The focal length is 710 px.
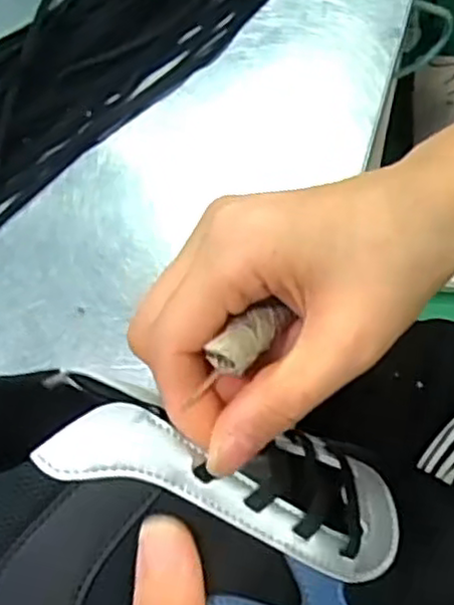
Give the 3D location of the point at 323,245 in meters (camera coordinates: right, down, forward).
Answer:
(0.030, -0.017, 0.213)

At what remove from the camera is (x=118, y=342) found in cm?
39.3

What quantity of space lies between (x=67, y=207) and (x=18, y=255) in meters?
0.04

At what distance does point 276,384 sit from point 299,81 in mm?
281

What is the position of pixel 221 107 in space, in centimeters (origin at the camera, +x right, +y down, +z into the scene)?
(-0.3, -12.3, 44.1)

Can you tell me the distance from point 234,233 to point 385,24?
0.976 ft

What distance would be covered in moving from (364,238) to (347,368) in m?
0.04

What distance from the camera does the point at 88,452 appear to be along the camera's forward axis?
0.22 meters

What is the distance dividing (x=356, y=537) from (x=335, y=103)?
29.0 cm

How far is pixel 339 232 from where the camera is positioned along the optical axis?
0.22m

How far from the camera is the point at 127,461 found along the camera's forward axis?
22.6 centimetres

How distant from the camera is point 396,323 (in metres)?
0.21

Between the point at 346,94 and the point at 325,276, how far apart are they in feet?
0.87

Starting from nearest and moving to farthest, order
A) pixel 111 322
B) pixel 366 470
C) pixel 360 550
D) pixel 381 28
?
pixel 360 550 → pixel 366 470 → pixel 111 322 → pixel 381 28

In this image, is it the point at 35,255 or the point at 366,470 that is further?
the point at 35,255

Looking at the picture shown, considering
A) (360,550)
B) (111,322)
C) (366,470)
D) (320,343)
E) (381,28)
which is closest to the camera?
(320,343)

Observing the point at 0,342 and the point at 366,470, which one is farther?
the point at 0,342

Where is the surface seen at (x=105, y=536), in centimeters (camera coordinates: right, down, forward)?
(-3.7, 7.2, 22.1)

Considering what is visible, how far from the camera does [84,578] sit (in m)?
0.22

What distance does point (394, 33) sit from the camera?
0.44 metres

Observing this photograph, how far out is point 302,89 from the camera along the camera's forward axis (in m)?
0.44

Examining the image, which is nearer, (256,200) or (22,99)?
(256,200)

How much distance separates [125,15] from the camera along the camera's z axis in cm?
44.9
